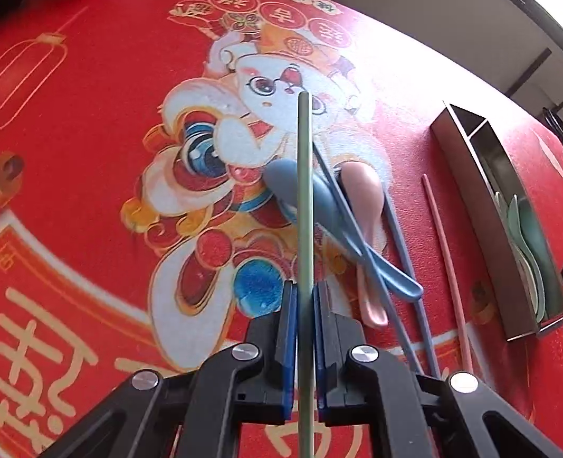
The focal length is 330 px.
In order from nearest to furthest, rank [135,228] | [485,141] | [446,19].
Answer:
[135,228] < [485,141] < [446,19]

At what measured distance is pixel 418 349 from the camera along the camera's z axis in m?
0.214

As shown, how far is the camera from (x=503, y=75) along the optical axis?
1.125 m

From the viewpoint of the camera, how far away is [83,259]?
17.2 centimetres

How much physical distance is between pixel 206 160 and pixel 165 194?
41 millimetres

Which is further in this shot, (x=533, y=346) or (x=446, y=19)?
(x=446, y=19)

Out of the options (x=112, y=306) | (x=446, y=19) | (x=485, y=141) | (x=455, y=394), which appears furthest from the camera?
(x=446, y=19)

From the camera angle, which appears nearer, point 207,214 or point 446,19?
point 207,214

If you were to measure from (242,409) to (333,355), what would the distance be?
1.13 inches

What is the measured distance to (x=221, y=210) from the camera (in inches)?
8.55

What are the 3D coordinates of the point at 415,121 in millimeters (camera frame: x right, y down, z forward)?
(159, -127, 348)

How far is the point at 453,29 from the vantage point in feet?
3.304

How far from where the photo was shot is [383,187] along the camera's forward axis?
0.274 meters

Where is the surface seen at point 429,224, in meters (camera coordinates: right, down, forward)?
(0.135, -0.002, 0.275)

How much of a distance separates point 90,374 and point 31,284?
2.55 inches

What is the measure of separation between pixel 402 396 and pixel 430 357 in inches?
6.93

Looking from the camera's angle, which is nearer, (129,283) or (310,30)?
(129,283)

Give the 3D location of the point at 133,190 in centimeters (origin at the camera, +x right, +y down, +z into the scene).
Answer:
(-10.1, -2.4, 20.2)

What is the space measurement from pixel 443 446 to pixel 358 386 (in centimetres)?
2.8

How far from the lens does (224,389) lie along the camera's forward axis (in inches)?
2.71

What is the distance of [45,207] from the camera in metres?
0.174

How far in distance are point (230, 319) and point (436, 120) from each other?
322 mm

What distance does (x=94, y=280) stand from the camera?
169 mm
